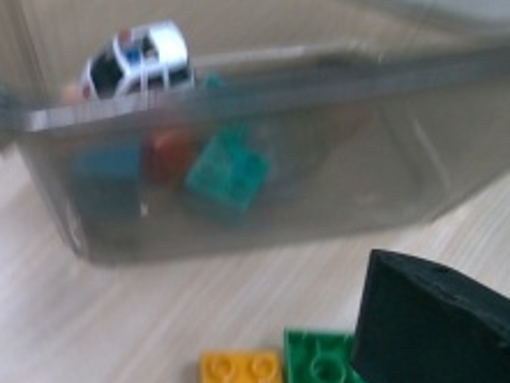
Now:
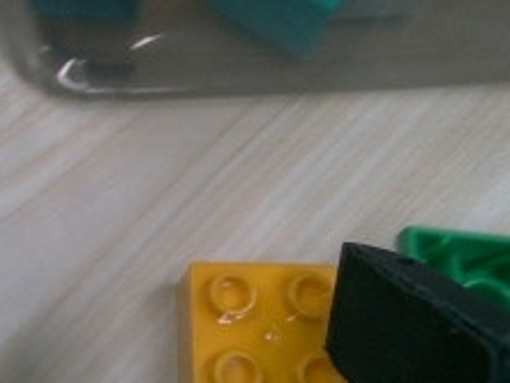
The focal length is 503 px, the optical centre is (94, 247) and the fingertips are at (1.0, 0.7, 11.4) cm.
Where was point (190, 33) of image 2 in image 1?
[169, 216]
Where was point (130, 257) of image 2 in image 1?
[149, 353]
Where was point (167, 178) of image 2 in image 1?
[165, 306]
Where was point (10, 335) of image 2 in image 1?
out of view
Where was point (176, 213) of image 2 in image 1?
[173, 326]
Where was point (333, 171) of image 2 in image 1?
[259, 295]
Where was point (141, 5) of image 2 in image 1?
[141, 203]
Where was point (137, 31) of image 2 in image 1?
[139, 220]
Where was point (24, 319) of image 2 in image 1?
out of view
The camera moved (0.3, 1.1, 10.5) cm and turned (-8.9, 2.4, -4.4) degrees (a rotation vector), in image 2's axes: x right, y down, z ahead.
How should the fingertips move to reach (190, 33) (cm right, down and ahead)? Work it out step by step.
Match in image 1: (169, 216)
Lens distortion: small
With the camera's turn undone = (169, 216) rotated by (8.9, -2.4, 4.4) degrees = (154, 142)
Disparity in y = 142 - 33 = 109 px
Pixels from centre = 142 - 247 = -105 px
Depth = (focal length * move down - pixels from centre * move ahead) / disparity = (503 * 1.1 - (-105) * 10.5) / 109 = (553.3 - (-1102.5)) / 109 = 1655.8 / 109 = 15.2 cm
Right of the camera = (x - centre x) * depth / focal length = (190 - 94) * 15.2 / 503 = 2.9 cm
Down from the camera = (y - centre y) * depth / focal length = (33 - 247) * 15.2 / 503 = -6.5 cm
Offset = (right, down, depth) - fingertips = (2.9, -6.5, 15.2) - (1.0, 0.7, 11.4) = (1.9, -7.2, 3.8) cm
Between the fingers? no
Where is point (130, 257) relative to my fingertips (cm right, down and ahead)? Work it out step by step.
Match in image 1: (149, 353)
Lens distortion: small
With the camera's turn undone = (149, 353) rotated by (8.9, -2.4, 4.4) degrees = (122, 276)
Disparity in y = 276 - 257 = 19 px
Pixels from centre = 276 - 247 = 29 px
Depth = (focal length * move down - pixels from centre * move ahead) / disparity = (503 * 1.1 - 29 * 10.5) / 19 = (553.3 - 304.5) / 19 = 248.8 / 19 = 13.1 cm
Right of the camera = (x - centre x) * depth / focal length = (130 - 94) * 13.1 / 503 = 0.9 cm
Down from the camera = (y - centre y) * depth / focal length = (257 - 247) * 13.1 / 503 = 0.3 cm
Offset = (right, down, depth) - fingertips = (0.9, 0.3, 13.1) - (1.0, 0.7, 11.4) = (-0.1, -0.4, 1.7) cm
Between the fingers? no
